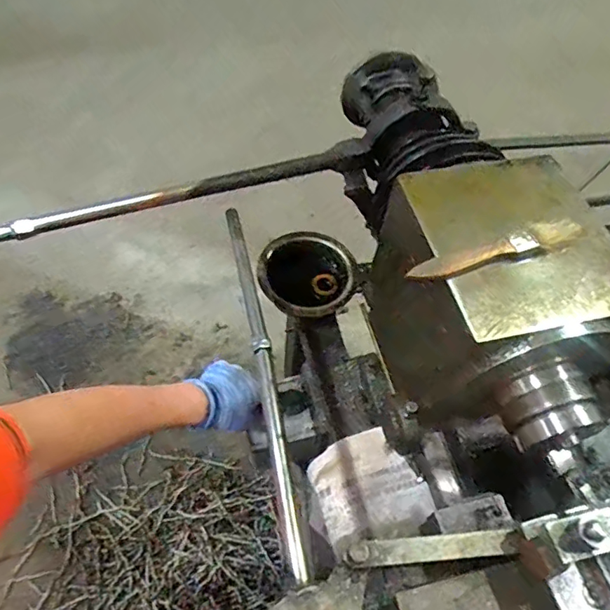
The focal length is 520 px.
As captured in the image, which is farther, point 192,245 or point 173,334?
point 192,245

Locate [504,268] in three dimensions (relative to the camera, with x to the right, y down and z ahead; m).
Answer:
(0.155, -0.029, 0.401)

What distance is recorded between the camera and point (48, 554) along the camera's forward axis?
1162mm

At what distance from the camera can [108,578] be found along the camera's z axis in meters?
1.140

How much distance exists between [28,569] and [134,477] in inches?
11.19

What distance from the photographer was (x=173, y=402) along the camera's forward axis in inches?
20.44

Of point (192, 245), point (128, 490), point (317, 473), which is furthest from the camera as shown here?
point (192, 245)

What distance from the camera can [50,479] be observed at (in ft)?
4.217

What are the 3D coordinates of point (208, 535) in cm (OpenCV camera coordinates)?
(-21.5, 51.5, 115.1)

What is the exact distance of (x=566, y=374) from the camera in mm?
403

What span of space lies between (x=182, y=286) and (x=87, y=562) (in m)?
0.776

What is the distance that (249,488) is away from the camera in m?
1.247

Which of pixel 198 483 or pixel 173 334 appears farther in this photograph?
pixel 173 334

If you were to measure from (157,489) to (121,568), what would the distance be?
182 mm

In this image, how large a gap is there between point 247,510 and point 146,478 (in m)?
0.274

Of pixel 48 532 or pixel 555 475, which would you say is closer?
pixel 555 475

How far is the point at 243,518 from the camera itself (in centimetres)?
118.1

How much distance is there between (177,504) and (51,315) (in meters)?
0.658

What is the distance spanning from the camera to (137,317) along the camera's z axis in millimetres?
1490

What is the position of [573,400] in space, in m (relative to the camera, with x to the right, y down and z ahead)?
(0.204, 0.072, 0.392)

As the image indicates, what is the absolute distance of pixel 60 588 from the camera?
113.3 centimetres

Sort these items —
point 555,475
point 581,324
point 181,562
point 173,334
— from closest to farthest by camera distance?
point 581,324
point 555,475
point 181,562
point 173,334

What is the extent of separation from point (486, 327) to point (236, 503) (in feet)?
3.298
